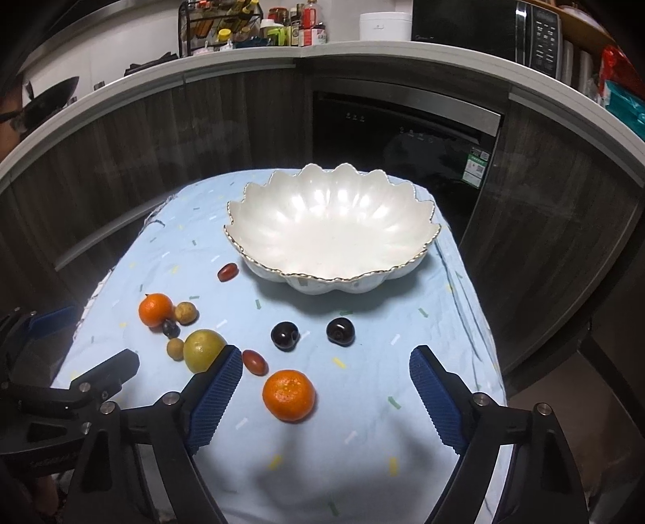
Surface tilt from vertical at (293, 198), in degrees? 40 degrees
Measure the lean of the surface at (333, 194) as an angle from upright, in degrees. 42 degrees
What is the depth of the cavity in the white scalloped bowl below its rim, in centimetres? 6.1 centimeters
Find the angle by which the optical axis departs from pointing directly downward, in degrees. 49 degrees
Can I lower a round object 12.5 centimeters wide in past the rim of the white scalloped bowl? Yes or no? Yes
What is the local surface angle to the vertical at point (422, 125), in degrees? 1 degree
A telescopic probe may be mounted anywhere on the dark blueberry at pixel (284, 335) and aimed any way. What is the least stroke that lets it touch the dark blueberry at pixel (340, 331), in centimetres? 3.0 centimeters
